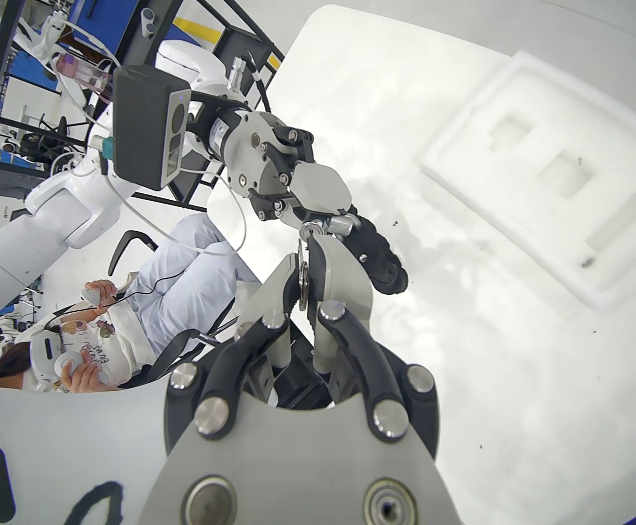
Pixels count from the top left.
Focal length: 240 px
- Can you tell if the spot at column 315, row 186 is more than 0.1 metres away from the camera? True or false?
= true
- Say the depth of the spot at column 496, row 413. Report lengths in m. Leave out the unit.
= 0.334
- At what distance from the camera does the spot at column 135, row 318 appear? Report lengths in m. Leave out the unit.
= 0.811
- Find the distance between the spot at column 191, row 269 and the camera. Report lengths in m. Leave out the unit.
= 0.841
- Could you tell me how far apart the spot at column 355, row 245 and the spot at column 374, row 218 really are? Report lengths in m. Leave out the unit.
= 0.268
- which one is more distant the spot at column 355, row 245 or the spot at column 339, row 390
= spot at column 355, row 245
